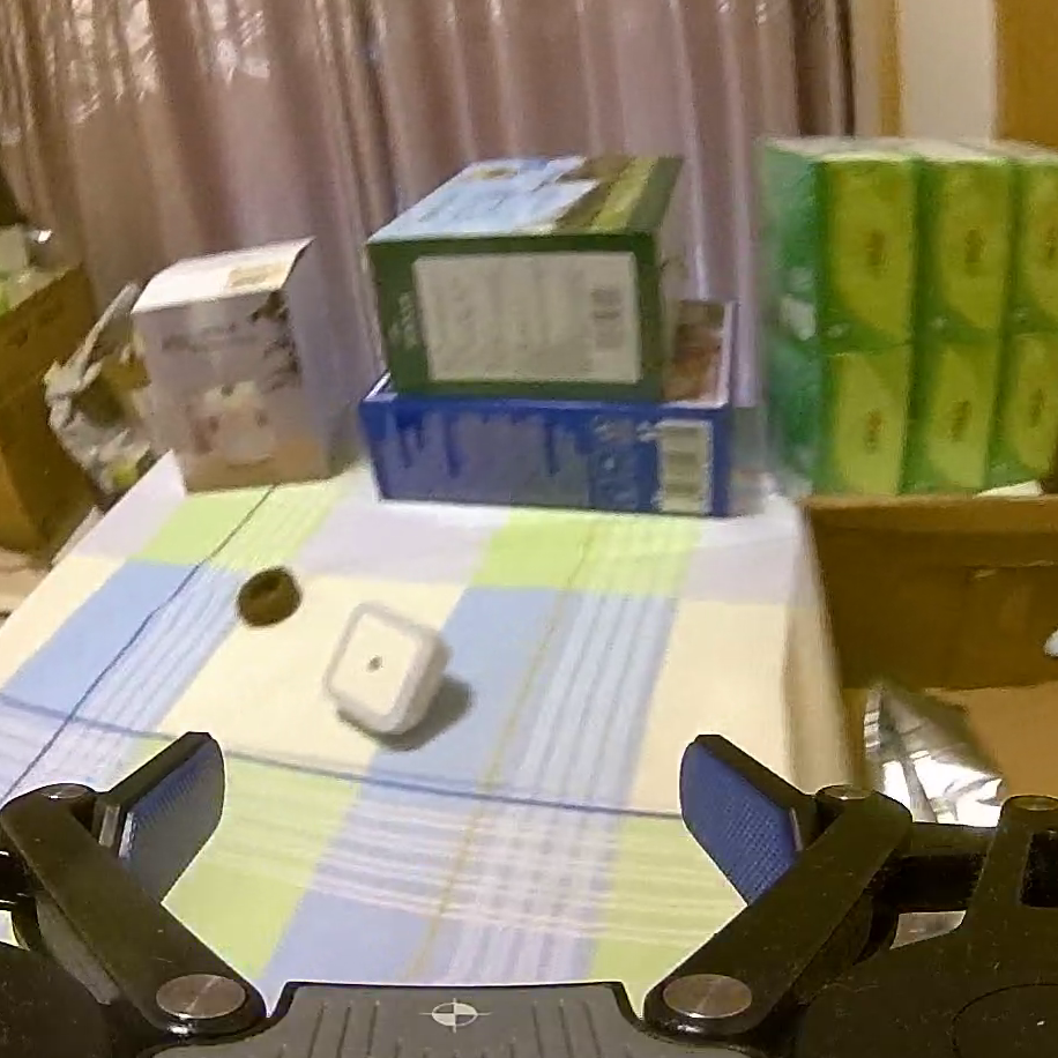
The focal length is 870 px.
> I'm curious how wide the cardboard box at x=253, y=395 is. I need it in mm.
Best guess: 157 mm.
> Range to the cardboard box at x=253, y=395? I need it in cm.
66.5 cm, roughly.
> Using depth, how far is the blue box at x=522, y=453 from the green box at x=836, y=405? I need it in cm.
~22.2 cm
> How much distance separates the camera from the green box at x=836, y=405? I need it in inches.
Approximately 20.9 in.
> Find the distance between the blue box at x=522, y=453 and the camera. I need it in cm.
It's about 61.0 cm away.
